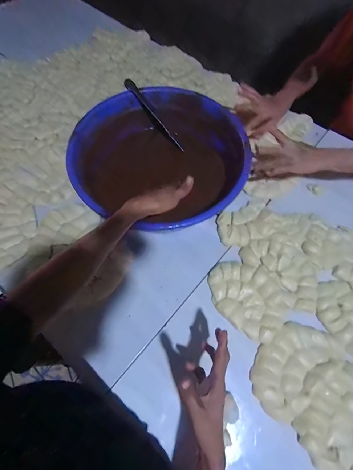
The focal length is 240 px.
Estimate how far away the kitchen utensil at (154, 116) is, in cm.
68.9
